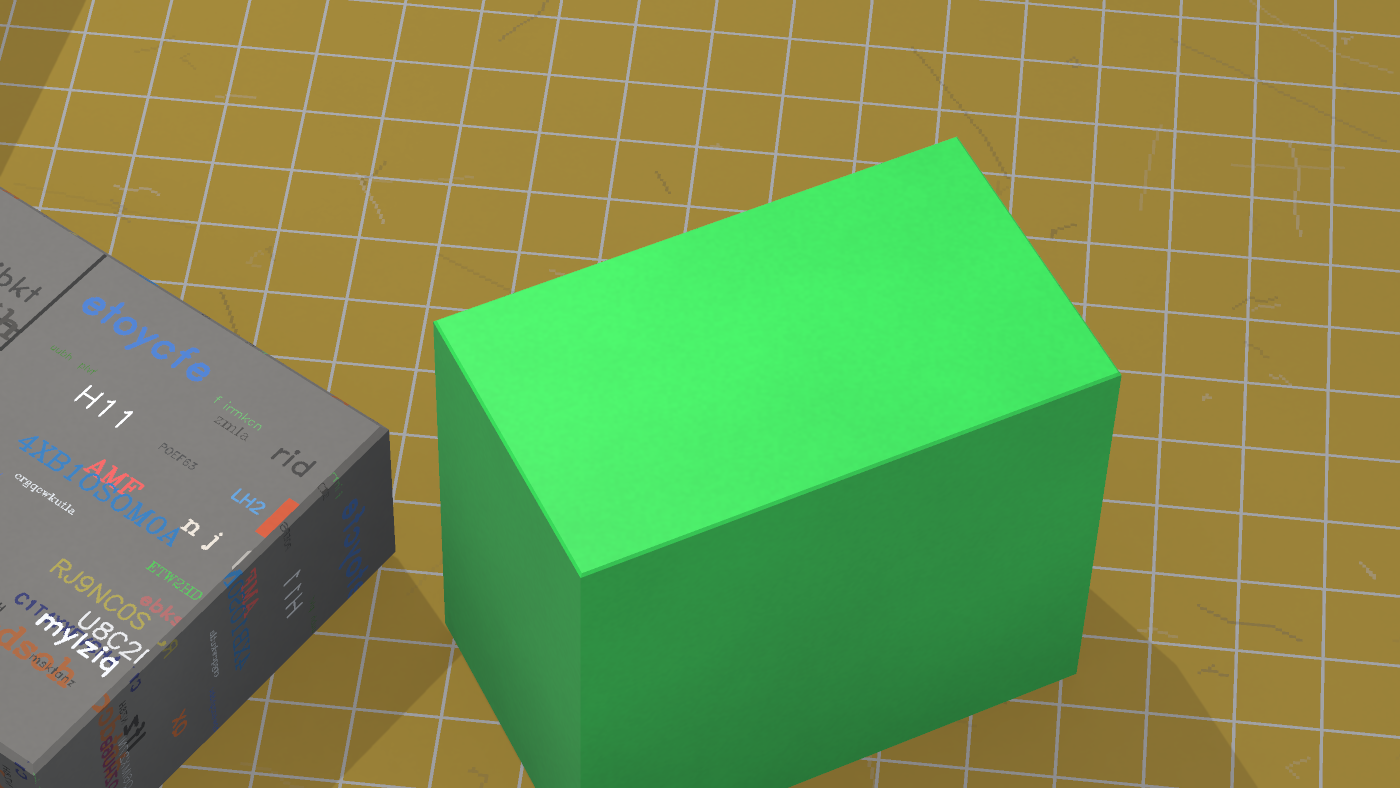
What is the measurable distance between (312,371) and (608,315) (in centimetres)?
8.3

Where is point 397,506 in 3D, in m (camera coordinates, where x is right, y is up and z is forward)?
(-0.039, -0.015, 0.584)

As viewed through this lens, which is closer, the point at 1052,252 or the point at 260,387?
the point at 260,387

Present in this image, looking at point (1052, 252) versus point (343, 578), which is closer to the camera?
point (343, 578)

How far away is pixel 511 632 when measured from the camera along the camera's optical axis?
54.1 cm

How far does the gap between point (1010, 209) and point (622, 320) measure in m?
0.108

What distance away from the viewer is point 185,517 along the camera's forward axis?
0.549 metres

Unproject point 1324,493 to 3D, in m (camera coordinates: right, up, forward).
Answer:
(0.082, -0.013, 0.589)

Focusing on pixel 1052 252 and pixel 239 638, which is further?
pixel 1052 252

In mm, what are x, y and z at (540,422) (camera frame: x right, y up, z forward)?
(-18, -3, 516)

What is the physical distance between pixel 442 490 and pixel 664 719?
4.2 centimetres

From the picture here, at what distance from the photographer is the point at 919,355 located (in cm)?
52.3

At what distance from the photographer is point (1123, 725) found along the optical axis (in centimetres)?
56.5

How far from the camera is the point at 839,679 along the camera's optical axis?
54.4cm

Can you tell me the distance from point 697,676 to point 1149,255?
0.117 meters

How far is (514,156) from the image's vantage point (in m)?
0.623

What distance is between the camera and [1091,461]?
53.3cm

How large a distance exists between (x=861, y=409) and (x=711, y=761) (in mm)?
53

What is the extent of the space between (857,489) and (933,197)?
0.043 metres

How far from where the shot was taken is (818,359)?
0.522 m

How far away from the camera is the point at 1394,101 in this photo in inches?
24.91
